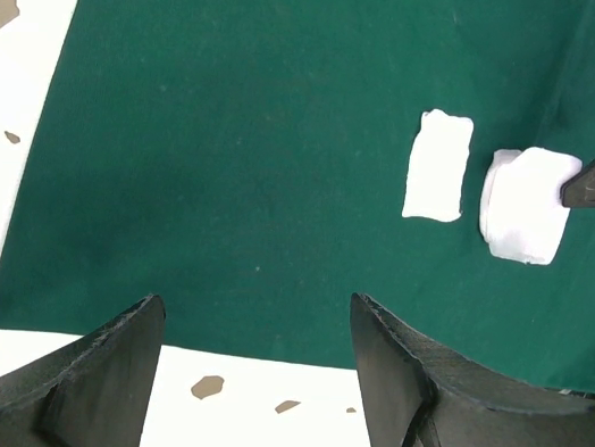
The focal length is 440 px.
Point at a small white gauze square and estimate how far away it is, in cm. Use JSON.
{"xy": [440, 151], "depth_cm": 28.5}
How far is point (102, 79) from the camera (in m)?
0.185
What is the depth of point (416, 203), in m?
0.285
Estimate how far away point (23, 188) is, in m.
0.180
